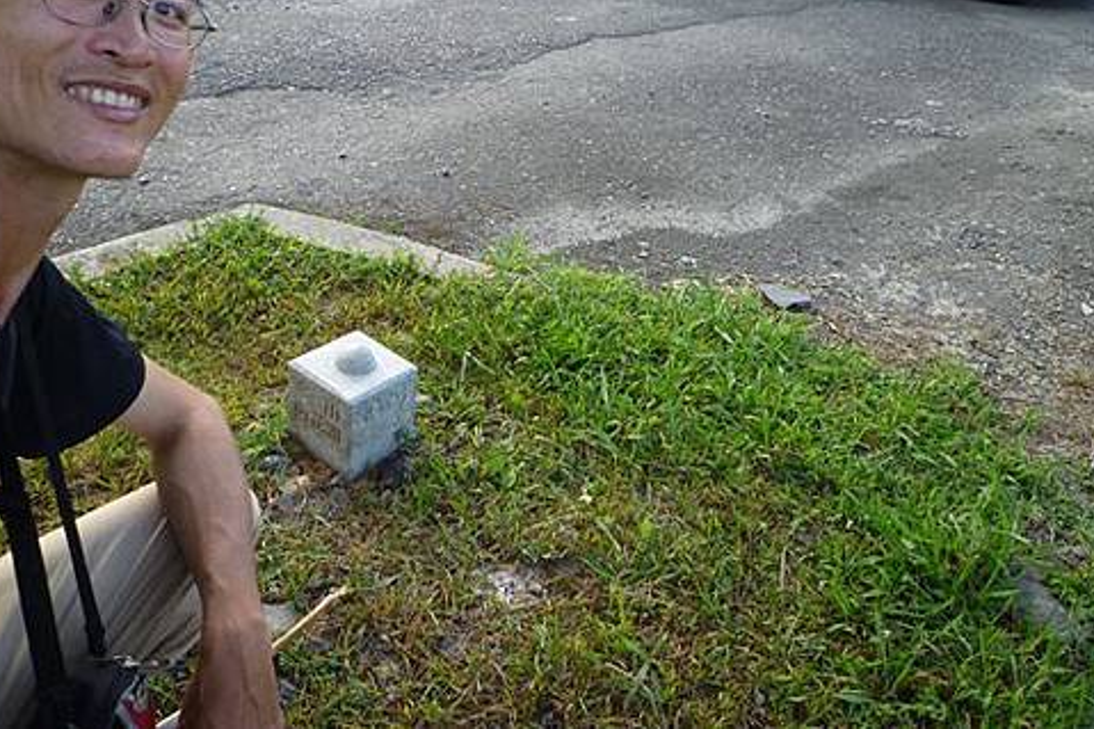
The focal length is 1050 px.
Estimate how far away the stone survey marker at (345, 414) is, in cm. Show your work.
Opposite edges: (352, 332), (352, 479)
Actual span parallel to the image plane ~ 31.1 cm
Span in pixels = 479 - 332 = 147 px
Depth = focal length * actual span / span in pixels = 1050 * 31.1 / 147 = 222.1 cm
